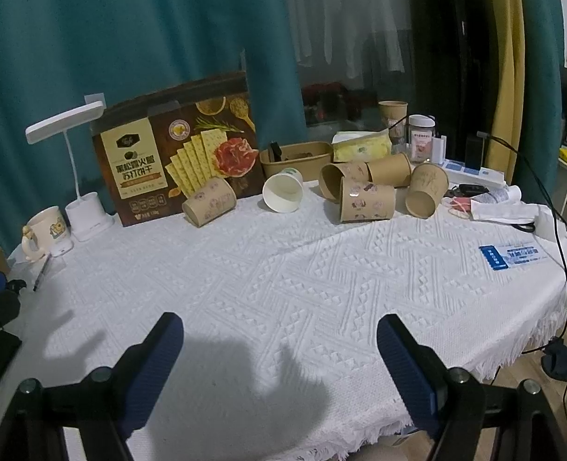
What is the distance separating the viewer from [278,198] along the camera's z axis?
528mm

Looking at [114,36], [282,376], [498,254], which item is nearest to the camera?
[282,376]

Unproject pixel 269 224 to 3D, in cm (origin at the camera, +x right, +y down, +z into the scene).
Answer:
(-2.5, -1.0, 50.0)

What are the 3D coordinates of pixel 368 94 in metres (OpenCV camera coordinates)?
(0.386, -0.620, 1.155)

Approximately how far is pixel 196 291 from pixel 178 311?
4.1 cm

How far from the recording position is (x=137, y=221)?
1.891 ft

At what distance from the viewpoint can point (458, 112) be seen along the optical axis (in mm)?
974

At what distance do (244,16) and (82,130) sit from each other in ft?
1.548

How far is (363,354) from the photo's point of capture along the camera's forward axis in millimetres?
258

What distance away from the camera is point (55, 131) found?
367 mm

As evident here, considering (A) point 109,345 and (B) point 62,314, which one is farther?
(B) point 62,314

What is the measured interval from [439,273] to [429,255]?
0.039 meters

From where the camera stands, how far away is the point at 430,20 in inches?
34.48

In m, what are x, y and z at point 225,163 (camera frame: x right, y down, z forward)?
(-0.117, -0.137, 0.566)

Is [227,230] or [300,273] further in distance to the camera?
[227,230]

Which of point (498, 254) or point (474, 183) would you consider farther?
point (474, 183)

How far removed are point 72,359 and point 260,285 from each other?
28.0 centimetres

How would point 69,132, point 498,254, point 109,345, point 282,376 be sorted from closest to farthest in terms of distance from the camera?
point 282,376, point 109,345, point 498,254, point 69,132

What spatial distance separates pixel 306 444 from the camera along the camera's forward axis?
0.632 feet

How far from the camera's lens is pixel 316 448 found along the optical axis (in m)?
0.198

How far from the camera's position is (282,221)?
0.505 metres

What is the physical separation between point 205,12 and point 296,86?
0.941 ft

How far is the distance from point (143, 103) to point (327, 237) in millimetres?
423
